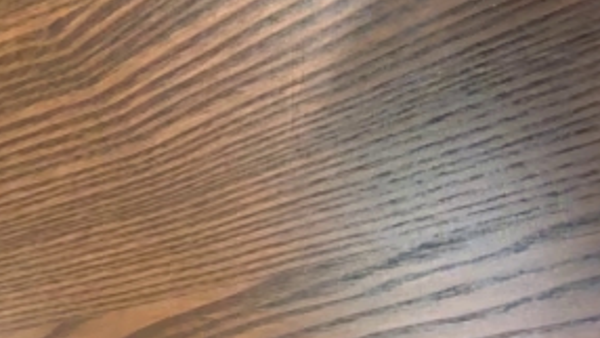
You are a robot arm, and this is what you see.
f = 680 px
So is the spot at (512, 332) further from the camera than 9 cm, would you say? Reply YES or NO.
YES

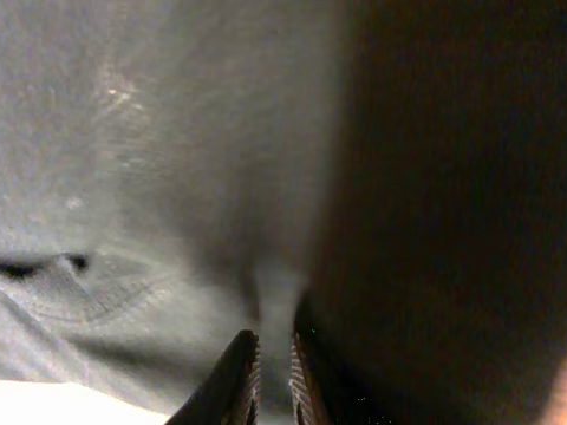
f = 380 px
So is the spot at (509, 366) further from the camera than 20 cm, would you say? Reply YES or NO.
NO

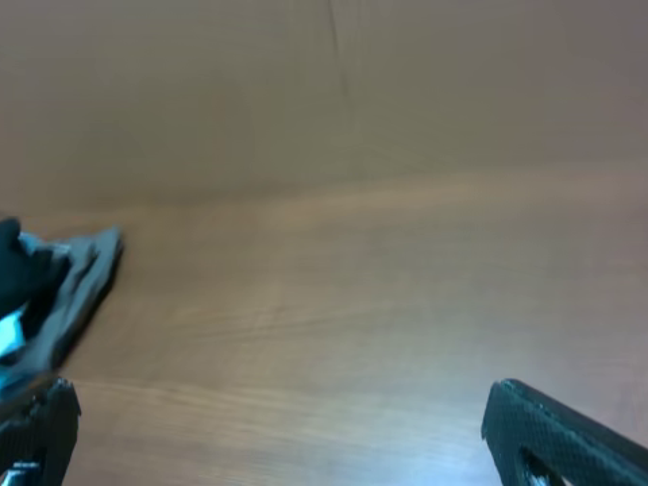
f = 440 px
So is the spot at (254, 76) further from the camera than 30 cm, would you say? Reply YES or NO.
YES

